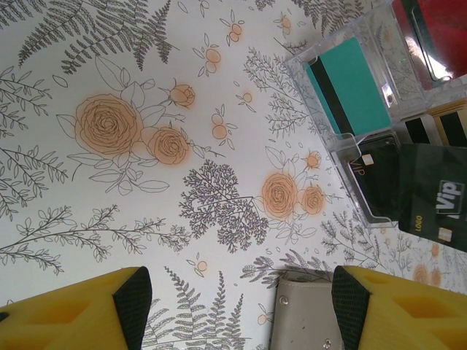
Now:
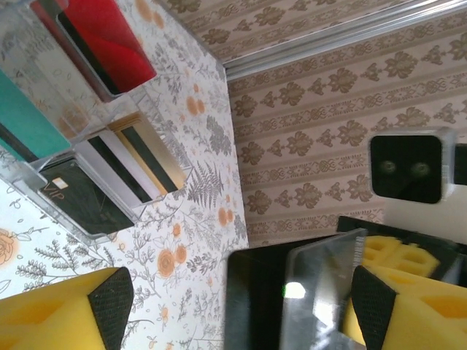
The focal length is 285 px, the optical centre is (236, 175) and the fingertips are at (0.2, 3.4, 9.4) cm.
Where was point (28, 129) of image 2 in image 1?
[358, 103]
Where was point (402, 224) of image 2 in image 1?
out of view
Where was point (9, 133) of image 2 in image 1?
[340, 105]
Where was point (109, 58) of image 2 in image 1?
[449, 45]
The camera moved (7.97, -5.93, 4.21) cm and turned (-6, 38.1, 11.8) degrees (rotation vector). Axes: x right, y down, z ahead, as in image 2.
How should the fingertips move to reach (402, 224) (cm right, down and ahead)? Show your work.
Same point in image 1: out of view, so can't triangulate
Depth ≈ 18.3 cm
Right of the camera ≈ 10.8 cm
Down from the camera ≈ 3.2 cm
Offset = (right, down, depth) - fingertips = (10.8, 3.2, 18.3) - (0.2, 3.4, 9.4) = (10.6, -0.2, 8.9) cm
Would the fingertips close on that exact spot? no
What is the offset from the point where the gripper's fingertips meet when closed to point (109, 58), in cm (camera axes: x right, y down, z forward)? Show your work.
Same point in image 1: (449, 45)
Lens distortion: small
Without the rotation = (449, 45) rotated by (6, -38.1, -11.8) degrees = (207, 17)
Disparity in x = 207 - 109 = 98 px
Pixels from centre = 207 - 236 = -29 px
Depth = (focal length * move right - pixels from centre * move ahead) / disparity = (285 * 7.97 - (-29) * 4.21) / 98 = (2271.45 - (-122.09)) / 98 = 2393.54 / 98 = 24.4 cm
Right of the camera ≈ -11.0 cm
Down from the camera ≈ -10.1 cm
Offset = (right, down, depth) - fingertips = (-11.0, -10.1, 24.4) - (0.2, 3.4, 9.4) = (-11.2, -13.5, 15.0) cm
Would the fingertips close on that exact spot? no
